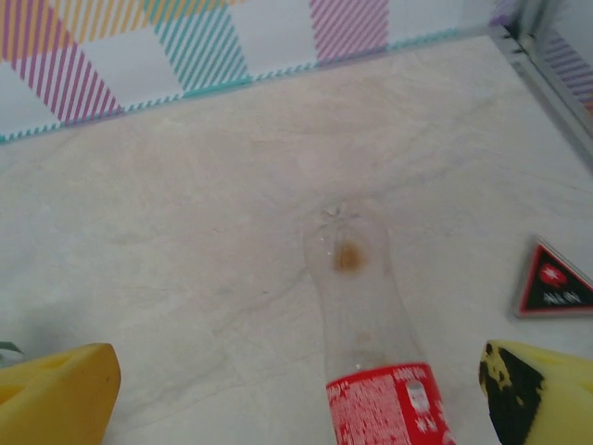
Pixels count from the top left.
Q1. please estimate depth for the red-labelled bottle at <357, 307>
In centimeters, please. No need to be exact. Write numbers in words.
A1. twenty-seven centimetres

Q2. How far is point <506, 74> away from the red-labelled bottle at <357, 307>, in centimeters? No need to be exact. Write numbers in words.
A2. twenty-nine centimetres

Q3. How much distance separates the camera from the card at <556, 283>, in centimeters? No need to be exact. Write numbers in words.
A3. twenty-four centimetres

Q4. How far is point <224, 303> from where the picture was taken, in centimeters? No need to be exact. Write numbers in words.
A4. twenty-eight centimetres

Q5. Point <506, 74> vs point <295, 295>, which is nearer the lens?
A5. point <295, 295>

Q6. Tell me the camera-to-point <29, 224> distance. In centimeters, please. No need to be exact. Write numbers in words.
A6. thirty-seven centimetres

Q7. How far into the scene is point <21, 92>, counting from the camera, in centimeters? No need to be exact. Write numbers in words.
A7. forty-four centimetres

